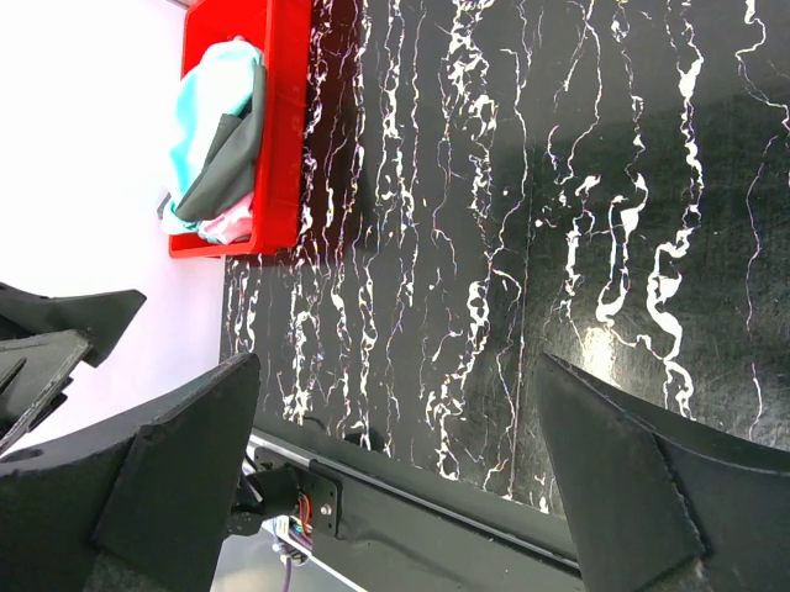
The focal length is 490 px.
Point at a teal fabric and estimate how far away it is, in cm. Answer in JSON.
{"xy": [217, 86], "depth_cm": 65.8}
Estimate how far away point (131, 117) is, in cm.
78.3
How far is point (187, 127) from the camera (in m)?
0.676
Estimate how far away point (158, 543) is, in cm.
8.8
